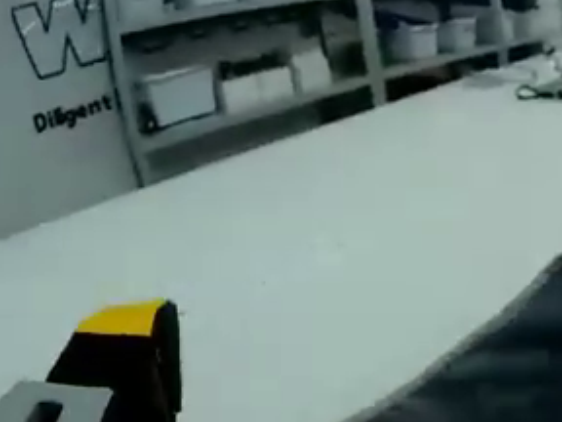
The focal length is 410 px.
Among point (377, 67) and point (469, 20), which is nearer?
point (377, 67)

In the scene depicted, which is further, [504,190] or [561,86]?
[561,86]

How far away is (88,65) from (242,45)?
1052 millimetres

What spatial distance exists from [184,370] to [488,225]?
13.80 inches

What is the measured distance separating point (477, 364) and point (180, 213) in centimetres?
58.6

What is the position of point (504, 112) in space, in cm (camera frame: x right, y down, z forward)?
(50.1, -21.6, 82.0)

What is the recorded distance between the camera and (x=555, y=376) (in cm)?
19.3

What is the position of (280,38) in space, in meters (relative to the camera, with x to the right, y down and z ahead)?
(-0.047, -1.178, 2.722)

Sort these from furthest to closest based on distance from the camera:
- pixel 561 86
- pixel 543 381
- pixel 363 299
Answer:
pixel 561 86 > pixel 363 299 > pixel 543 381

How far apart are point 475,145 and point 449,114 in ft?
0.888

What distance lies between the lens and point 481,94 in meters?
1.047

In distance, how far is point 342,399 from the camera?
0.275 metres

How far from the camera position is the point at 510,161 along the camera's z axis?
56.5 cm

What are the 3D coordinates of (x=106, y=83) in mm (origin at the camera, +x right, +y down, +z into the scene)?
(-1100, -680, 2282)

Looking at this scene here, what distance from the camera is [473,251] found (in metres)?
0.387

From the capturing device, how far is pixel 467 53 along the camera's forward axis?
2798mm

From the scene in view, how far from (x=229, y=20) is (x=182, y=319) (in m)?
2.500

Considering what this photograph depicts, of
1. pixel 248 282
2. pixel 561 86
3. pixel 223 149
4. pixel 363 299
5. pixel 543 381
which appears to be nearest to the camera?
pixel 543 381

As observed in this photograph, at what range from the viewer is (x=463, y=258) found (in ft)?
1.258

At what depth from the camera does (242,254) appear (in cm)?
52.4

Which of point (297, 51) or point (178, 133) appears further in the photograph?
point (297, 51)

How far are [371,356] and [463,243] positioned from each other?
0.178 meters

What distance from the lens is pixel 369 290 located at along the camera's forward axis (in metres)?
0.387
